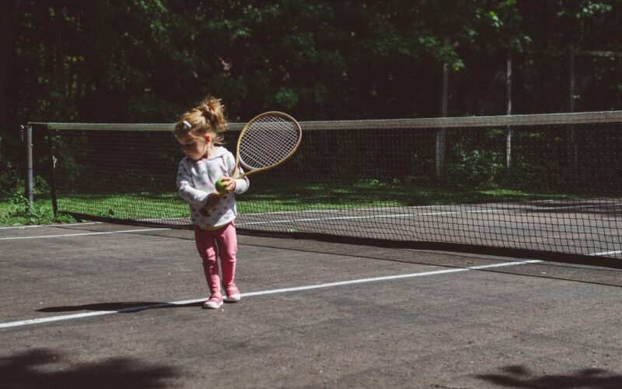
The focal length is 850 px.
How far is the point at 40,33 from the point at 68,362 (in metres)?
20.6

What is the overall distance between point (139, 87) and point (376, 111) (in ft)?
24.1

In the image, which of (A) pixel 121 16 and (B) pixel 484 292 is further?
(A) pixel 121 16

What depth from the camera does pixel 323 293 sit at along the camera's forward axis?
23.4 ft

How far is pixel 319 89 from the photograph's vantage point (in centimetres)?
2362

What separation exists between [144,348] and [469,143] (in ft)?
60.6

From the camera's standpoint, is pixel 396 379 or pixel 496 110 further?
pixel 496 110

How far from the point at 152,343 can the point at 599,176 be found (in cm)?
2007

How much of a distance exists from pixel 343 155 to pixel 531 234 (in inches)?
407

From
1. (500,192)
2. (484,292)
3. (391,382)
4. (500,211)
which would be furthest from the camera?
(500,192)

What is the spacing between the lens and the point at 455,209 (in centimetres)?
1619

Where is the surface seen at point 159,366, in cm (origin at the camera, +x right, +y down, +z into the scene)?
(-86, 97, 482)

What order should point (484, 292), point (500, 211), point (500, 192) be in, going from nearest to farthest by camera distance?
1. point (484, 292)
2. point (500, 211)
3. point (500, 192)

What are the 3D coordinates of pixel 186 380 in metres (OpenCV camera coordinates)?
(-0.67, 0.99, 4.52)

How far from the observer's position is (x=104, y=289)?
24.2 feet

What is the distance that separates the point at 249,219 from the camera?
552 inches

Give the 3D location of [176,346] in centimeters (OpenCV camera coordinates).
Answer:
(-83, 95, 528)

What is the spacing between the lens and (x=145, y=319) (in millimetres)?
6117

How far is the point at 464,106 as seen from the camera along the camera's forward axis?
24.6m

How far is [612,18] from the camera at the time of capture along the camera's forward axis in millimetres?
27172

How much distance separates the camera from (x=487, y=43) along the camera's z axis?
24.4 meters

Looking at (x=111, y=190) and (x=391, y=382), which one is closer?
(x=391, y=382)

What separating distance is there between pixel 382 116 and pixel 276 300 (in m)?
19.7
